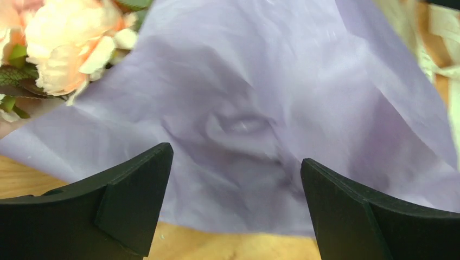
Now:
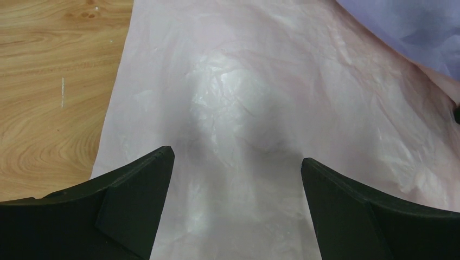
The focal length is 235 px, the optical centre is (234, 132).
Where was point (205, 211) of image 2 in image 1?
out of view
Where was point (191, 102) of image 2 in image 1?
out of view
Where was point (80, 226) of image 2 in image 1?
on the gripper
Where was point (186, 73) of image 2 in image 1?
out of view
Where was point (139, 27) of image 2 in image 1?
out of view
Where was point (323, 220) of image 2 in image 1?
on the gripper
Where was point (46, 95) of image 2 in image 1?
out of view
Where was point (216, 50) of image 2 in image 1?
out of view
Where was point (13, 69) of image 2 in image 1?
out of view
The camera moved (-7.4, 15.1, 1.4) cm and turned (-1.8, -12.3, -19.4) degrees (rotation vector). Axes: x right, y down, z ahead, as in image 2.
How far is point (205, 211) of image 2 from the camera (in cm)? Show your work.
In image 1: out of view, so can't triangulate
Depth ≈ 17.0 cm
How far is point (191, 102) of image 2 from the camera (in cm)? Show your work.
In image 1: out of view, so can't triangulate
Depth ≈ 17.5 cm
